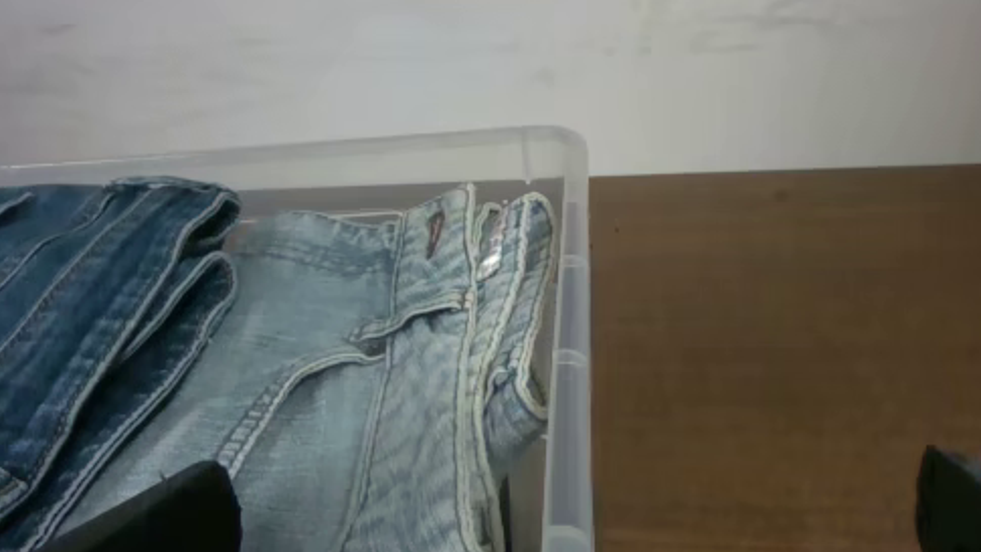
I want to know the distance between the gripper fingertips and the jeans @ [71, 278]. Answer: The jeans @ [71, 278] are 10.2 in away.
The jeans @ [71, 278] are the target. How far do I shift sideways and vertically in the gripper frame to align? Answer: Shift 7.7 in to the left and 1.8 in down.
